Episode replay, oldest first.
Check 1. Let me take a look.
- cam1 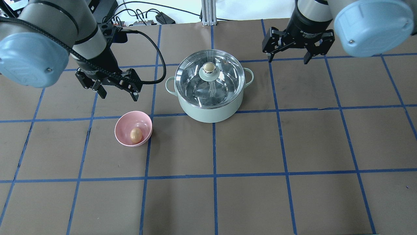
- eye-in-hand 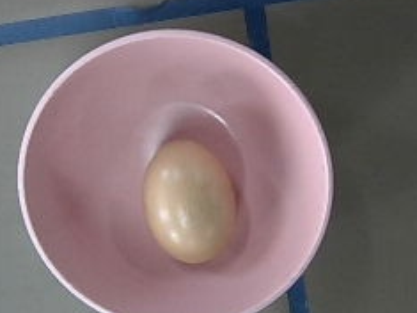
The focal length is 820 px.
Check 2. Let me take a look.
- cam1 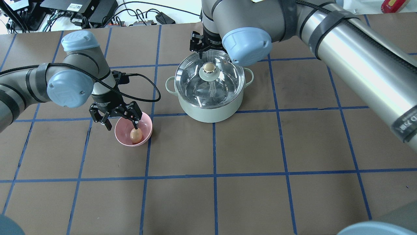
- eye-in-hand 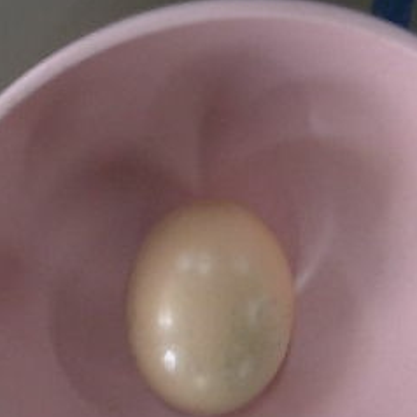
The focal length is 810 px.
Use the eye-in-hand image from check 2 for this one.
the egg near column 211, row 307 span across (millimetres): 41
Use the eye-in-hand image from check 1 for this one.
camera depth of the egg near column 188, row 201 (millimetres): 373
